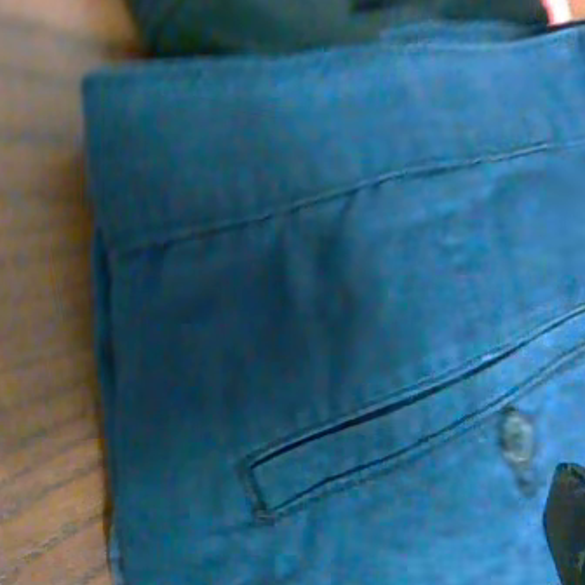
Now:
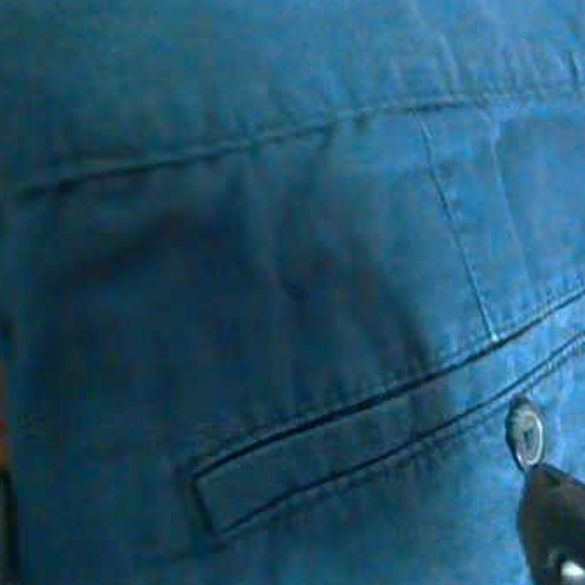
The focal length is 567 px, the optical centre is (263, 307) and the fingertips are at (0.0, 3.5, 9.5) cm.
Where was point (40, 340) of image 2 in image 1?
[135, 361]
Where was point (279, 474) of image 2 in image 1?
[316, 466]
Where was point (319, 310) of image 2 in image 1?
[346, 336]
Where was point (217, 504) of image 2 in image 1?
[269, 488]
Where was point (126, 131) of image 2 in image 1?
[200, 205]
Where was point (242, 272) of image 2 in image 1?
[286, 307]
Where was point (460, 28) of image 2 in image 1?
[458, 105]
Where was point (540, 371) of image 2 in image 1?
[528, 385]
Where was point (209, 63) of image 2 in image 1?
[259, 150]
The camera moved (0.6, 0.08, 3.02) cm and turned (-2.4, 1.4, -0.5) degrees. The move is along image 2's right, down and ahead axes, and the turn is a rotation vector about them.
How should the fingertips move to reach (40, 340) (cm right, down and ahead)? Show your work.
Match in image 1: (135, 361)
Lens distortion: small
Without the rotation = (135, 361) rotated by (2.4, -1.4, 0.5) degrees = (120, 336)
Parallax in x = 120 − 40 = 80 px
Pixels from centre = 120 − 263 = -143 px
Depth = (focal length × move right − pixels from centre × move ahead) / parallax = (567 × 0.6 − (-143) × 3.02) / 80 = (340.2 − (-431.86)) / 80 = 772.06 / 80 = 9.7 cm
Right of the camera = (x − centre x) × depth / focal length = (40 − 263) × 9.7 / 567 = -3.8 cm
Down from the camera = (y − centre y) × depth / focal length = (340 − 307) × 9.7 / 567 = 0.6 cm
From the fingertips = (right, down, depth) − fingertips = (-3.8, 0.6, 9.7) − (0.0, 3.5, 9.5) = (-3.8, -2.9, 0.2) cm
If I closed now, would that point be between the fingertips? no
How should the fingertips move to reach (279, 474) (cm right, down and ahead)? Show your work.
Match in image 1: (316, 466)
Lens distortion: small
Without the rotation = (316, 466) rotated by (2.4, -1.4, 0.5) degrees = (300, 441)
Parallax in y = 441 − 474 = -33 px
Pixels from centre = 441 − 307 = 134 px
Depth = (focal length × move down − pixels from centre × move ahead) / parallax = (567 × 0.08 − 134 × 3.02) / (-33) = (45.36 − 404.68) / (-33) = -359.32 / (-33) = 10.9 cm
Right of the camera = (x − centre x) × depth / focal length = (279 − 263) × 10.9 / 567 = 0.3 cm
Down from the camera = (y − centre y) × depth / focal length = (474 − 307) × 10.9 / 567 = 3.2 cm
From the fingertips = (right, down, depth) − fingertips = (0.3, 3.2, 10.9) − (0.0, 3.5, 9.5) = (0.3, -0.3, 1.4) cm
If I closed now, would that point be between the fingertips? maybe
